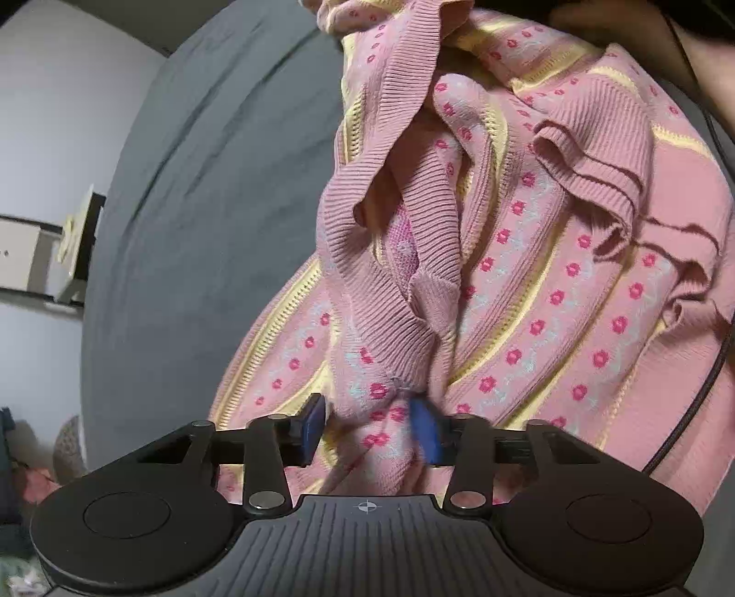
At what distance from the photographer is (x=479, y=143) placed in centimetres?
14.0

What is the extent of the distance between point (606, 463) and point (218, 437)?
0.348 feet

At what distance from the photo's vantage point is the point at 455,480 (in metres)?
0.067

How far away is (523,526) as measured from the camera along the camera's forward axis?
49 mm

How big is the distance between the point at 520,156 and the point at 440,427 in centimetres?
12.1

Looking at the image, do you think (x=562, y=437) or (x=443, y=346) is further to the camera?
(x=443, y=346)

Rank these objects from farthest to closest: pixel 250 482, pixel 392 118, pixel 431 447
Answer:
pixel 392 118
pixel 431 447
pixel 250 482

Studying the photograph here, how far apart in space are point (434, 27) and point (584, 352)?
0.567 feet

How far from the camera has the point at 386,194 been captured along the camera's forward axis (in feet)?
0.491

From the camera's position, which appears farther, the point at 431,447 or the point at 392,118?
the point at 392,118

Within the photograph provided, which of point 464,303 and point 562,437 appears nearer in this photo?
point 562,437

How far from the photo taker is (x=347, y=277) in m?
0.142

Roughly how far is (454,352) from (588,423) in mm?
70

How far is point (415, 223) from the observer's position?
0.142 meters

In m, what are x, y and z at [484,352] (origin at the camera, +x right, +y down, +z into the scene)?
(0.052, 0.018, 0.148)

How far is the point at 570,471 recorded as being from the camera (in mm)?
62

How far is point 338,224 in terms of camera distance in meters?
0.134

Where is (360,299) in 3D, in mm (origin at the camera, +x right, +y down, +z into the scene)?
(-3, -6, 140)

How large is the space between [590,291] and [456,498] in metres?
0.109

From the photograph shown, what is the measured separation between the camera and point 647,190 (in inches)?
4.33

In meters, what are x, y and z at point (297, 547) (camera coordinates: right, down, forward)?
(-0.012, 0.039, 0.047)

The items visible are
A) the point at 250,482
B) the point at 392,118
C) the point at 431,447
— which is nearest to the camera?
the point at 250,482

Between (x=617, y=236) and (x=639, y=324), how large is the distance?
38mm
